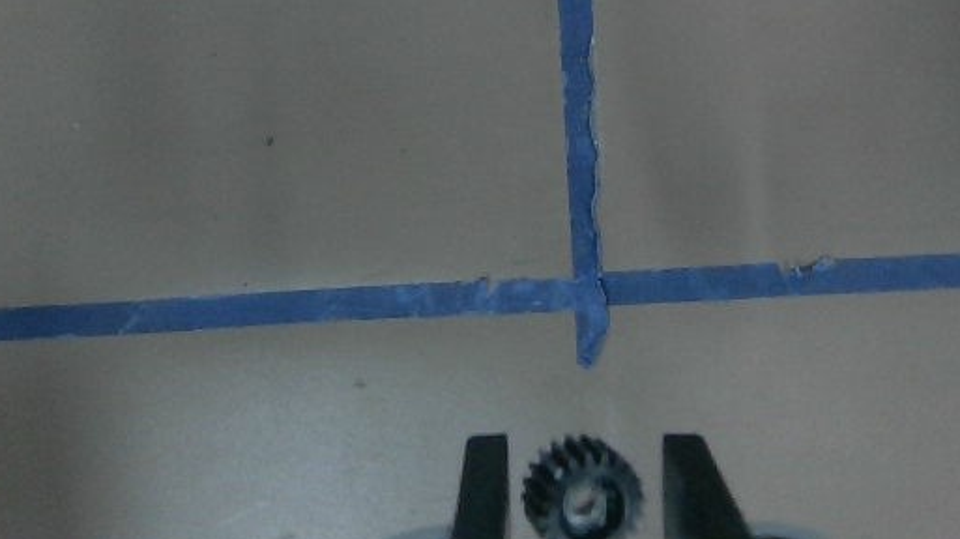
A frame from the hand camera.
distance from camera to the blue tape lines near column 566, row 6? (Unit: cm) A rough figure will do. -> 26 cm
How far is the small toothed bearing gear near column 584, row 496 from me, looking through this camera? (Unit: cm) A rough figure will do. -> 15 cm
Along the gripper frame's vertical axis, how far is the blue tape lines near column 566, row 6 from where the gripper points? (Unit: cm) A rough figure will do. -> 10 cm up
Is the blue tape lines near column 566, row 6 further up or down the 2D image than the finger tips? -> up
